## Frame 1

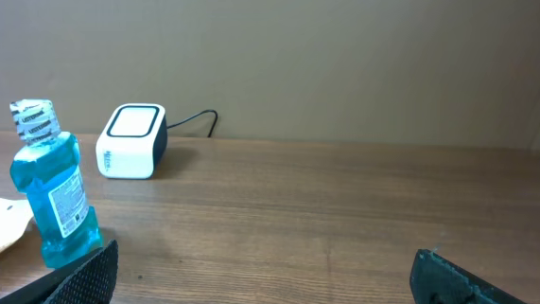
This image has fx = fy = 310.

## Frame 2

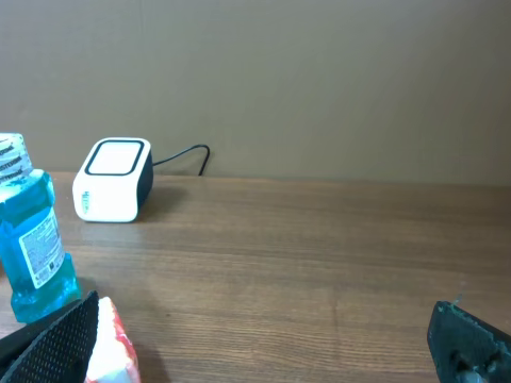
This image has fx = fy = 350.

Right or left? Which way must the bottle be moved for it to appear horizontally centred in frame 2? right
